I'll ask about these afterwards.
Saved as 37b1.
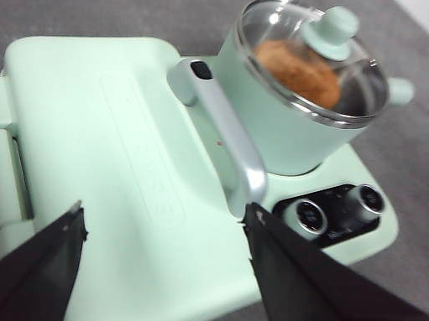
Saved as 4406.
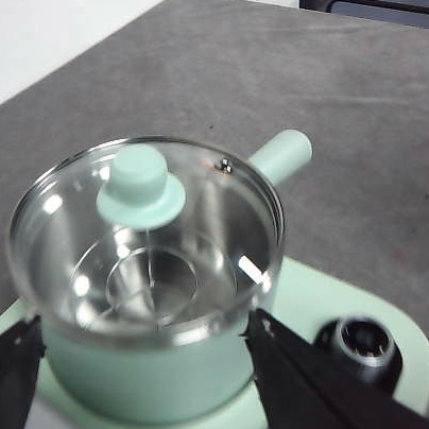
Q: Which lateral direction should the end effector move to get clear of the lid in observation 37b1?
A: Left
